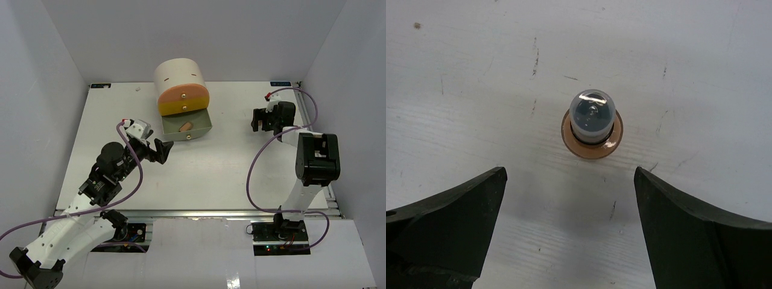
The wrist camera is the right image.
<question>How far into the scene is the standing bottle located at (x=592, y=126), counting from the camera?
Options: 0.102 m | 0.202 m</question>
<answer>0.102 m</answer>
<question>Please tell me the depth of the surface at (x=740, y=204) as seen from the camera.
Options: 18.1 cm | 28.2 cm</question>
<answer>18.1 cm</answer>
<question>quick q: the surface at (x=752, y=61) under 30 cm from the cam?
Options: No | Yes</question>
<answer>Yes</answer>
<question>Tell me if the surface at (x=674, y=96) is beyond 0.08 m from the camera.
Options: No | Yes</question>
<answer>Yes</answer>
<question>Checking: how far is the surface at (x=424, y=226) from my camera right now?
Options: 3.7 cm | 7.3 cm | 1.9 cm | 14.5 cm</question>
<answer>7.3 cm</answer>
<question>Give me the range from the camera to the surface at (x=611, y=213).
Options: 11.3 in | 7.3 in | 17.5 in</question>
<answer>7.3 in</answer>
